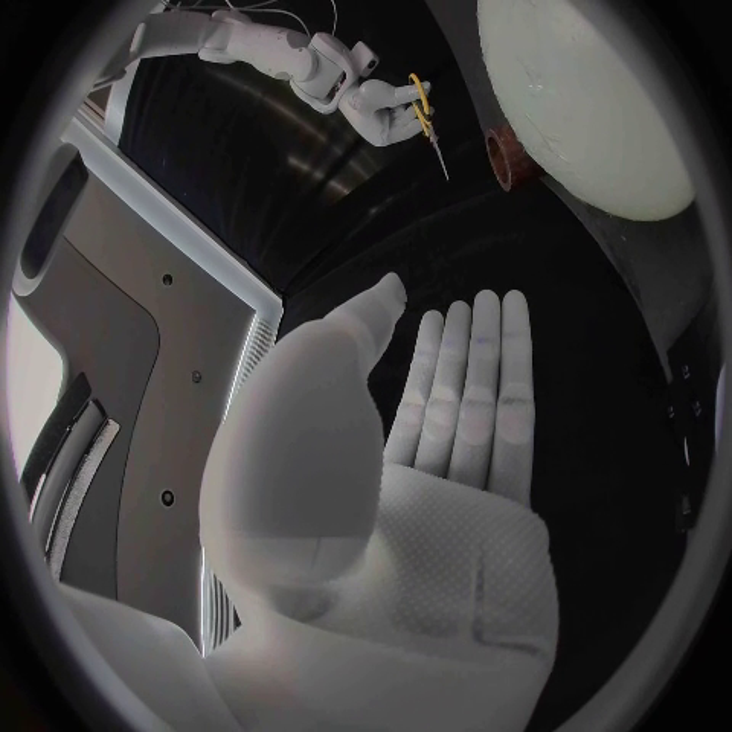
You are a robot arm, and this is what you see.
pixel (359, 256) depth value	1132 mm
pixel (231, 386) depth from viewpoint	1183 mm
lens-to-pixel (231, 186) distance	949 mm
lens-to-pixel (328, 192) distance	1046 mm
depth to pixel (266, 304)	1536 mm
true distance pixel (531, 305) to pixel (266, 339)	1619 mm
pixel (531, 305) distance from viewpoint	481 mm
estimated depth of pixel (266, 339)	1484 mm
